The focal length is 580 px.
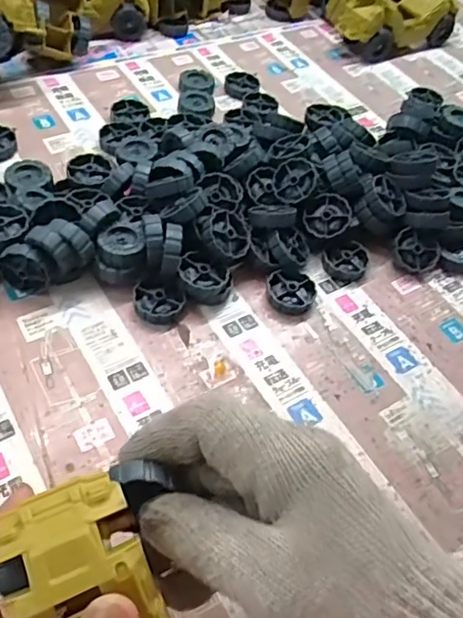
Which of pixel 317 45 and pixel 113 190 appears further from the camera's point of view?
pixel 317 45

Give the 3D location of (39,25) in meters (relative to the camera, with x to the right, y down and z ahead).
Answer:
(-0.188, -0.278, 0.556)

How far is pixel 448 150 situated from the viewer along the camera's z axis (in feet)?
1.894

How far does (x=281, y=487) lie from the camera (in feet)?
0.771

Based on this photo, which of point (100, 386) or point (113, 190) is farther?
point (113, 190)

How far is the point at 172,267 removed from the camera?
1.413 feet

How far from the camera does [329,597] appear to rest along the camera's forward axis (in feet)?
0.714

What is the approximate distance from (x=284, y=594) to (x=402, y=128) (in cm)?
47.4

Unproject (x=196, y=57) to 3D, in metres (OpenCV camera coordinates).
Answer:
(-0.041, -0.296, 0.674)

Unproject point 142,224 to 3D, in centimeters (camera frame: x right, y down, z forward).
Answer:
(-6.8, -6.4, 43.9)

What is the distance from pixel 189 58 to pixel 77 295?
37.2 centimetres

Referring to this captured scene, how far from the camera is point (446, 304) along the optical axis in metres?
0.486

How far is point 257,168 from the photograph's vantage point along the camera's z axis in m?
0.509

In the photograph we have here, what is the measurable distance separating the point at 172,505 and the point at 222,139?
37.1 cm

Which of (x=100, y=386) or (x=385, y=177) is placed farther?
(x=385, y=177)

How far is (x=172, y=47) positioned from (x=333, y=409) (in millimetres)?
490

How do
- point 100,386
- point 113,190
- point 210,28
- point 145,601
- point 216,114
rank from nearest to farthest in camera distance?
point 145,601
point 100,386
point 113,190
point 216,114
point 210,28

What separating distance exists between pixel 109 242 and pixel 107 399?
0.393ft

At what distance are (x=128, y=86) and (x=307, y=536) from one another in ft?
1.754

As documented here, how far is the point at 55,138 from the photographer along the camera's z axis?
0.550 m

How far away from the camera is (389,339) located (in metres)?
0.457

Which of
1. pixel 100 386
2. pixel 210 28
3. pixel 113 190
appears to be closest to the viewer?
pixel 100 386

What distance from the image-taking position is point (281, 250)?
468 millimetres
